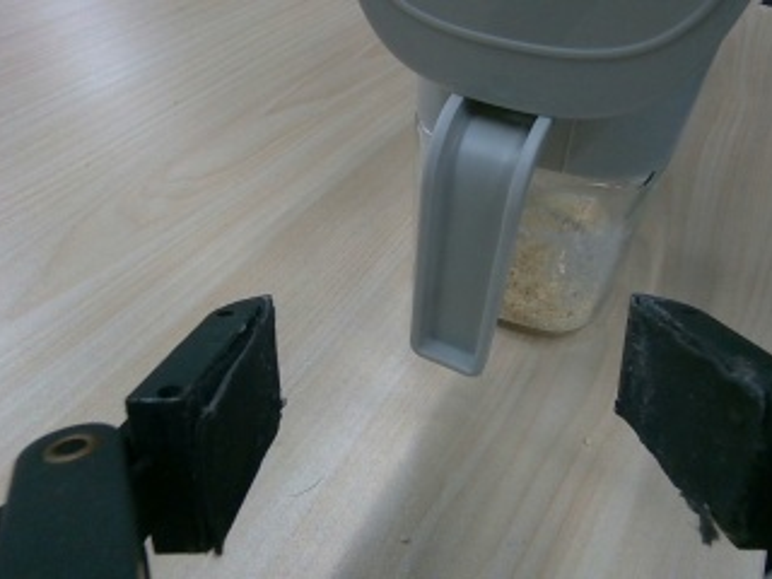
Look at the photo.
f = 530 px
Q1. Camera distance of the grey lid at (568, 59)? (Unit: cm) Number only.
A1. 9.5

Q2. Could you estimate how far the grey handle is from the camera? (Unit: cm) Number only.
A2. 11.1

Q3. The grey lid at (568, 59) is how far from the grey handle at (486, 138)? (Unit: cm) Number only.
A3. 2.2

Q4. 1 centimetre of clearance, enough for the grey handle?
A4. no

